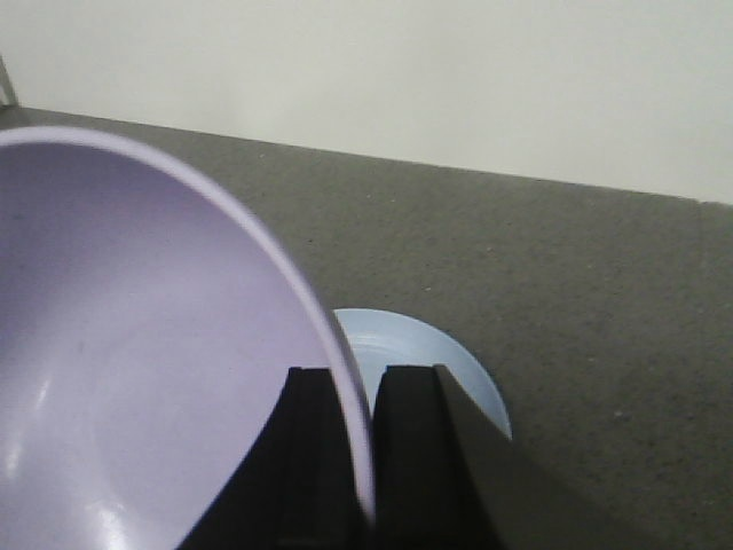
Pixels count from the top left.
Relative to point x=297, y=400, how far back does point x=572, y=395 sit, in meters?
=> Roughly 0.317 metres.
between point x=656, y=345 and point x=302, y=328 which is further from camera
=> Point x=656, y=345.
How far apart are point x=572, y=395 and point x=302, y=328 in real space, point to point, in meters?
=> Roughly 0.336 metres.
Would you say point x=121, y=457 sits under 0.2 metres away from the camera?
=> Yes.
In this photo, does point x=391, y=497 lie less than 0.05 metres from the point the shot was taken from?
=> No.
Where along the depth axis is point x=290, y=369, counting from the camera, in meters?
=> Roughly 0.111 metres.
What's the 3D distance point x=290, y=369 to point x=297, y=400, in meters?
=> Roughly 0.014 metres.
